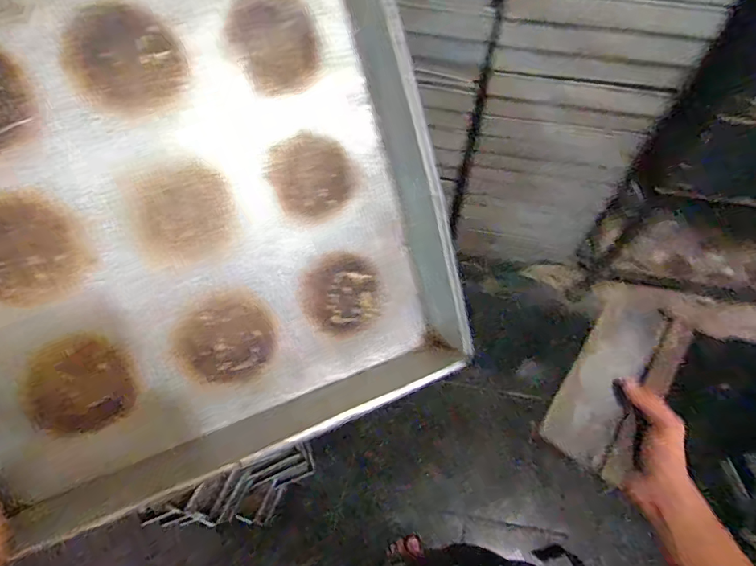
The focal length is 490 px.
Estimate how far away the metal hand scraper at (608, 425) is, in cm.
53.6
